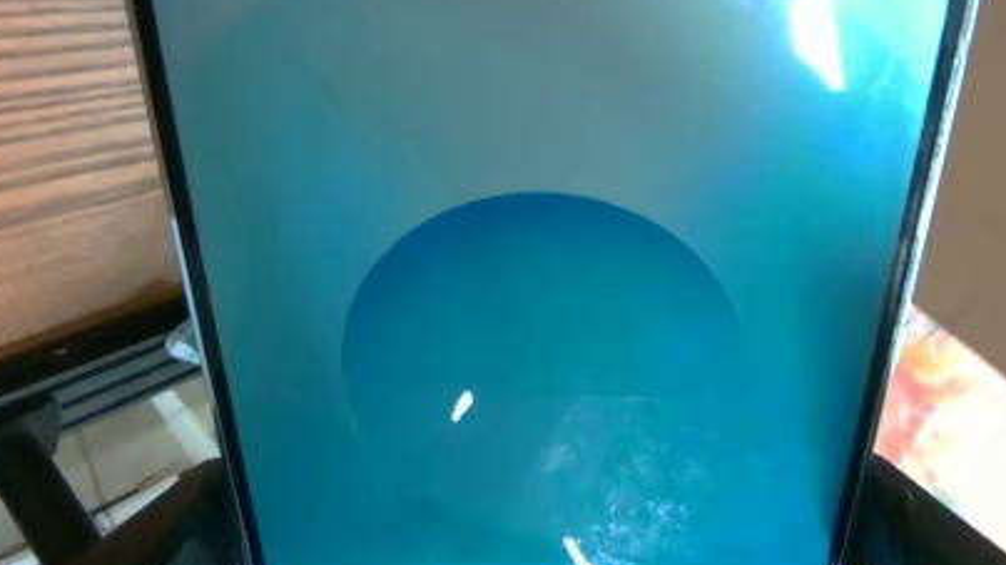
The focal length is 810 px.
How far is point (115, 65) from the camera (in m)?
0.295
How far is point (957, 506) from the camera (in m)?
2.335
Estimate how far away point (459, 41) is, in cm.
7.0
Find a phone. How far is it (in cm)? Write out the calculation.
Position in the image: (549, 110)
Endpoints: (185, 273), (912, 273)
Apparent span = 912 − 185 = 727 px
True span ≈ 7.0 cm
Depth = focal length × true span / apparent span = 810 × 7.0 / 727 = 7.8 cm
